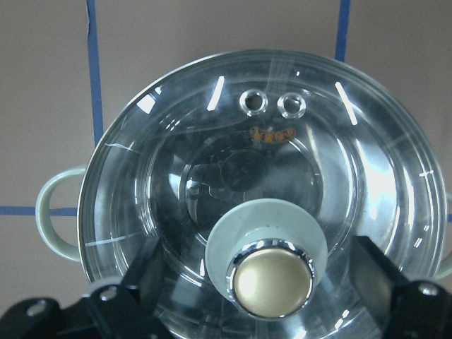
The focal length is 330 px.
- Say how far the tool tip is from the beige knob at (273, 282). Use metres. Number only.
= 0.017
